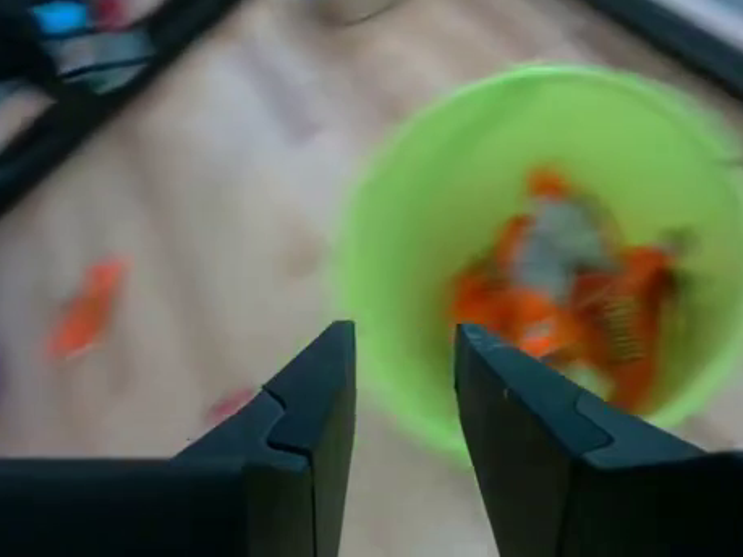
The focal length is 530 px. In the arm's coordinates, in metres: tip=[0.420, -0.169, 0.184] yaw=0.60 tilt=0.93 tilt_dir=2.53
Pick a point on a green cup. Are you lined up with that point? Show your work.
Green cup: at (420, 217)
Where the gripper would land, going straight down: (550, 463)
Offset right in the picture ≈ -0.033 m
Offset up in the picture ≈ 0.102 m
Picture right, in the arm's axes = (cos(yaw), sin(yaw)) = (cos(0.60), sin(0.60)) = (0.825, 0.565)
Picture up, in the arm's axes = (-sin(yaw), cos(yaw)) = (-0.565, 0.825)
Move = offset right × picture right + offset up × picture up = -0.033 × (0.825, 0.565) + 0.102 × (-0.565, 0.825) = (-0.085, 0.066) m
Goal = tip + move = (0.420, -0.169) + (-0.085, 0.066) = (0.335, -0.103) m
Length of the move = √((-0.085)² + 0.066²) = 0.108 m
Lined up (within 0.02 m)? 0.108 ≥ 0.02, so no
